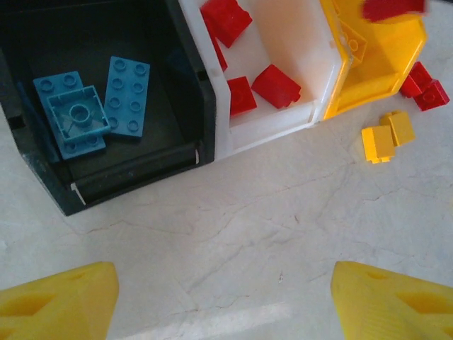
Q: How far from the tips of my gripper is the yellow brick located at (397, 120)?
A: around 0.340 m
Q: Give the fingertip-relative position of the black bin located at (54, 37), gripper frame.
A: 0.141 m to the left / 0.072 m up / 0.188 m forward
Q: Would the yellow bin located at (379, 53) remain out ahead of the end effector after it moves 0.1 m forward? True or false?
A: true
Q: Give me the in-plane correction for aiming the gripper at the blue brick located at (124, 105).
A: 0.079 m to the left / 0.021 m up
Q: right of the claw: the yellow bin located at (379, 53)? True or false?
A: true
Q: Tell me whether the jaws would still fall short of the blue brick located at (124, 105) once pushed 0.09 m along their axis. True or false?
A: true
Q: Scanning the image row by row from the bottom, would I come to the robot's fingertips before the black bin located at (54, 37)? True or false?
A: true
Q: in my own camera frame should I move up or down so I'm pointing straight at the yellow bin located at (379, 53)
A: up
